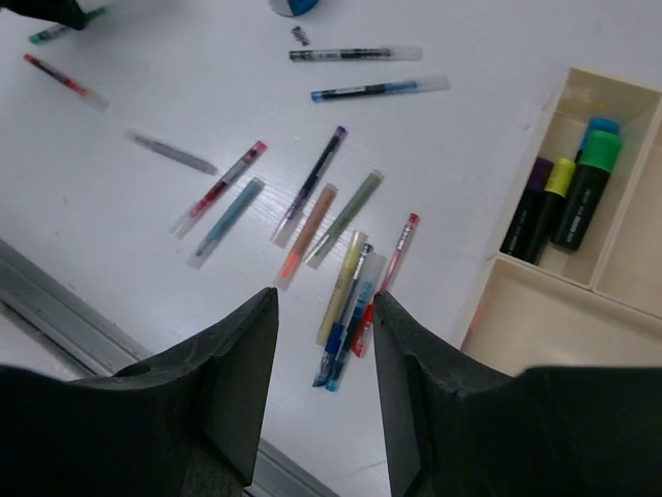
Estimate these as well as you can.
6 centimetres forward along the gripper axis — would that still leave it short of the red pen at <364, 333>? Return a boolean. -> true
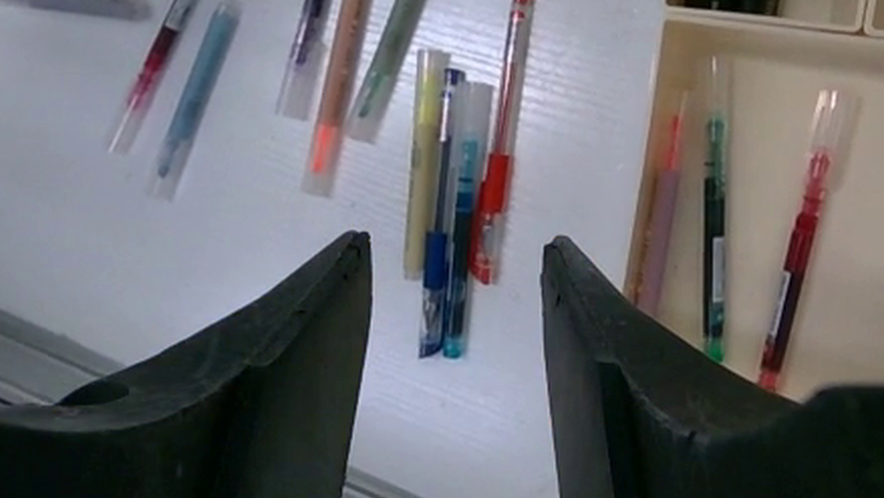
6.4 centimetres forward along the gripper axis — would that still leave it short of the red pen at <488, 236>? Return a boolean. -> true
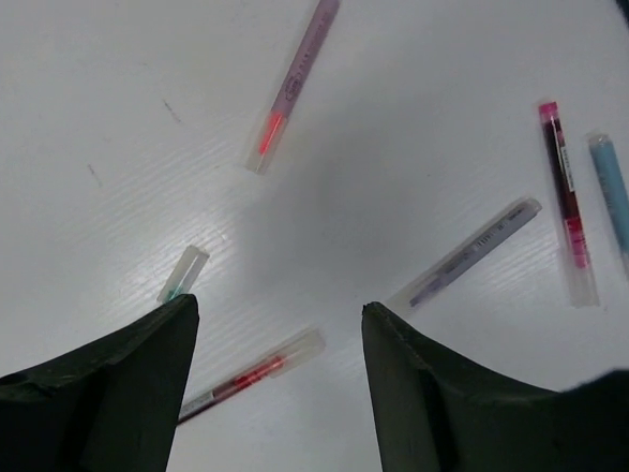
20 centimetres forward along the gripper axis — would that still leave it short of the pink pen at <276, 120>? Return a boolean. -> false
